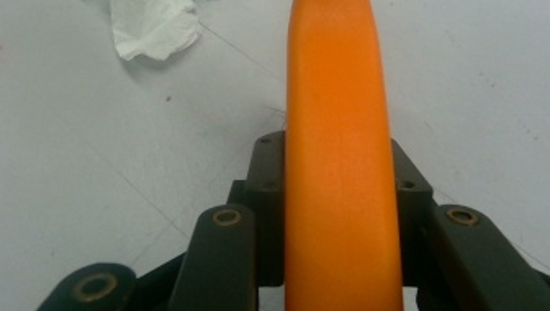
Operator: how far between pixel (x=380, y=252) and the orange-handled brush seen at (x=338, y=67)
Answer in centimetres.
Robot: about 4.2cm
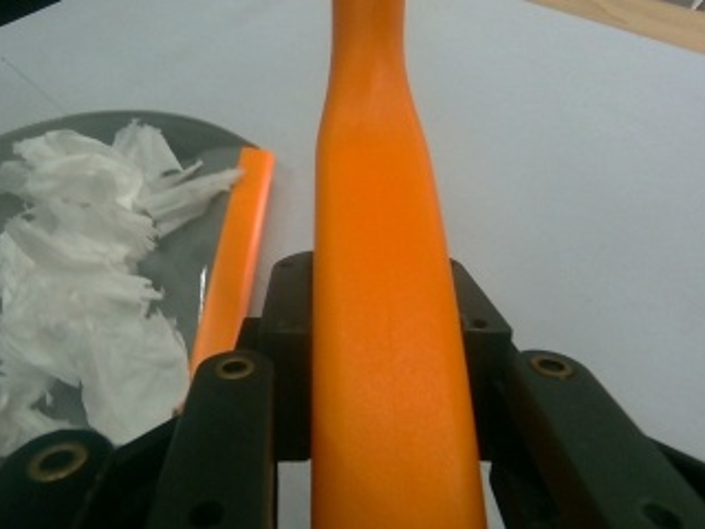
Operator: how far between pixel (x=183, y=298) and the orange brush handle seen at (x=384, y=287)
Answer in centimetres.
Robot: about 14.8cm
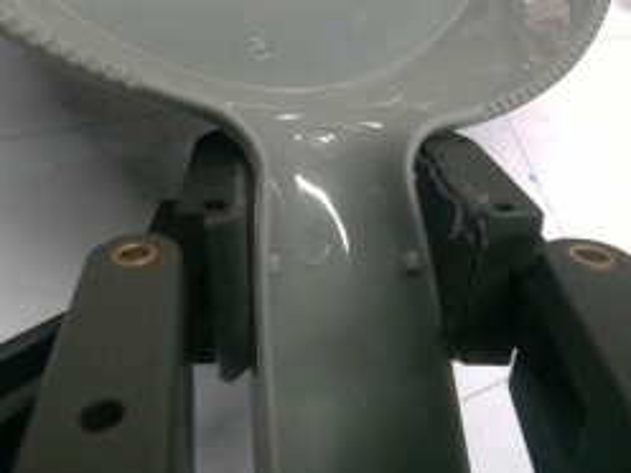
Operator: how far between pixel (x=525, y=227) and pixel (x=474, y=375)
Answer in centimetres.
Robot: about 7.3cm
